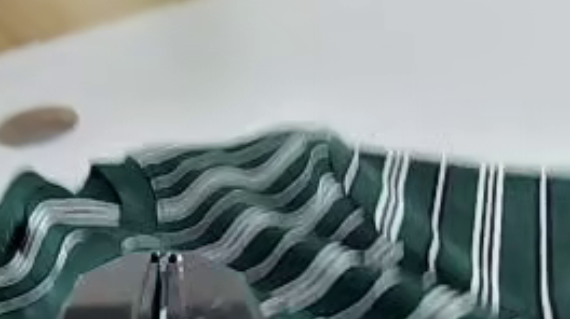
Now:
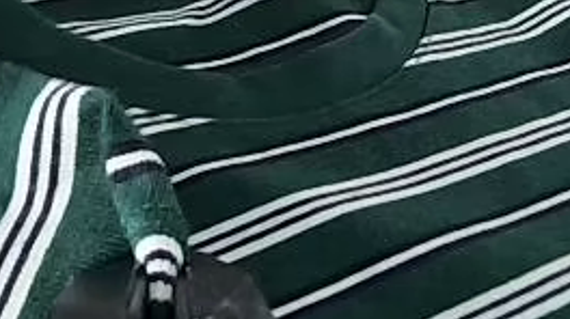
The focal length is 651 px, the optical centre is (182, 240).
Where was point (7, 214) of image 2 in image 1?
hidden
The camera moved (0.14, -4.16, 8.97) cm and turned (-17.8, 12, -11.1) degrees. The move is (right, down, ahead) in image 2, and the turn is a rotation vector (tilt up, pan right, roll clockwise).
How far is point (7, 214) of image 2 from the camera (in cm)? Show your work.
Match in image 1: hidden, so can't triangulate
Estimated depth ≈ 11.2 cm
